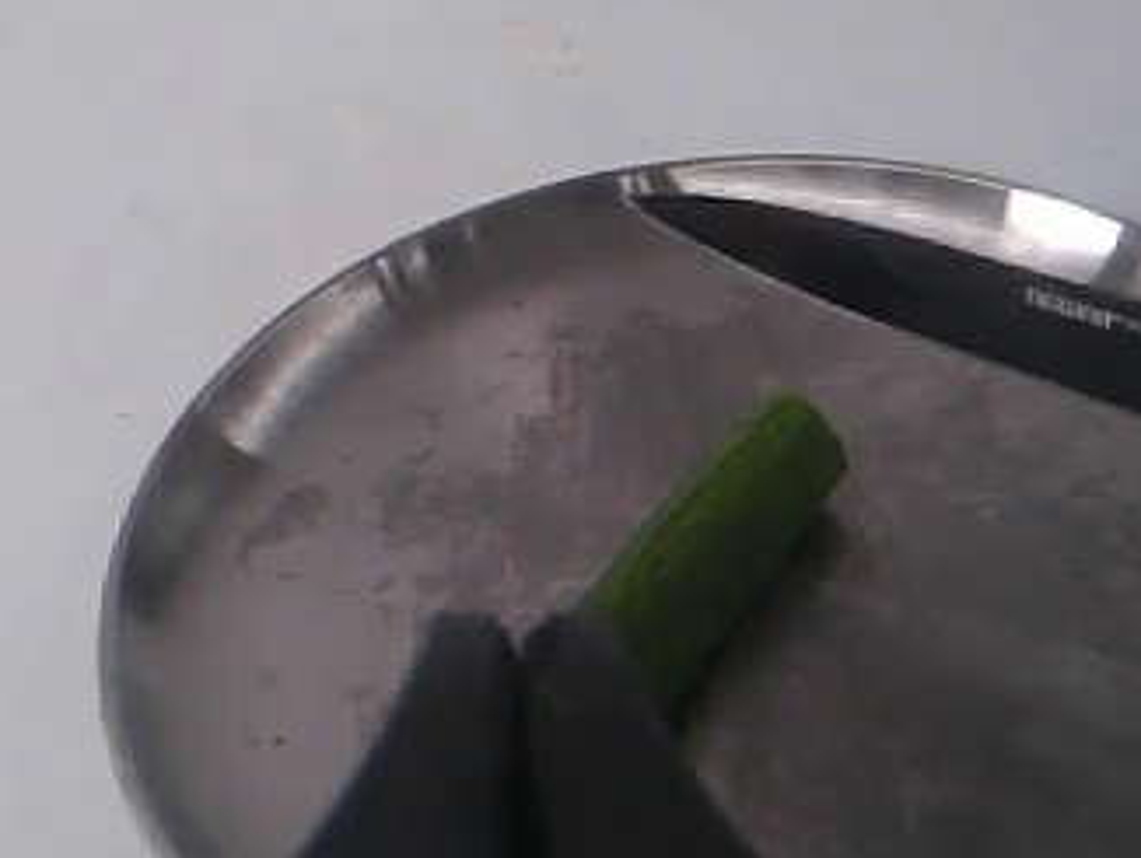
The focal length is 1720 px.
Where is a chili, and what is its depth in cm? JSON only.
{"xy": [719, 541], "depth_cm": 32.0}
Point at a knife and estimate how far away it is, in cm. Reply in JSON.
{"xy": [1062, 316], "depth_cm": 32.0}
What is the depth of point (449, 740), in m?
0.10
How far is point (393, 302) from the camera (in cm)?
41.3
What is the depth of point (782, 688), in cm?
31.4
